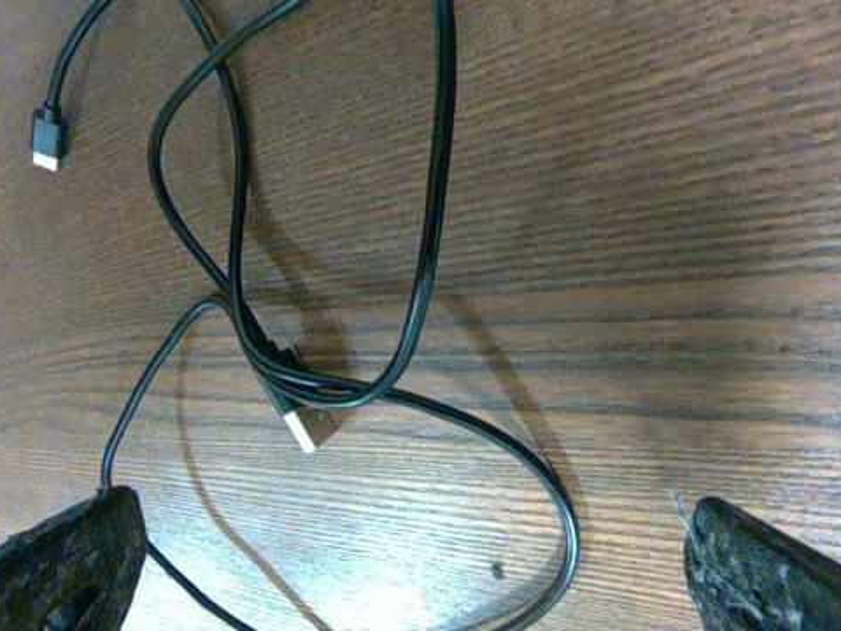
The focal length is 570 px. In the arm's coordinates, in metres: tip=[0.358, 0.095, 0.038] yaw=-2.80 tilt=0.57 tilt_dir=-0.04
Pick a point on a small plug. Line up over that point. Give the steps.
Small plug: pixel (49, 128)
Going straight down, the gripper lands at: (523, 422)
Error right in the image ≈ -0.178 m
Error up in the image ≈ 0.073 m
Image right, in the arm's axes = (cos(yaw), sin(yaw)) = (cos(-2.80), sin(-2.80)) = (-0.942, -0.335)
Image up, in the arm's axes = (-sin(yaw), cos(yaw)) = (0.335, -0.942)
Move = error right × image right + error up × image up = -0.178 × (-0.942, -0.335) + 0.073 × (0.335, -0.942) = (0.192, -0.009) m
Goal = tip + move = (0.358, 0.095) + (0.192, -0.009) = (0.550, 0.086) m
Length of the move = √(0.192² + (-0.009)²) = 0.192 m
Lined up before moving (within 0.02 m)? 0.192 ≥ 0.02, so no
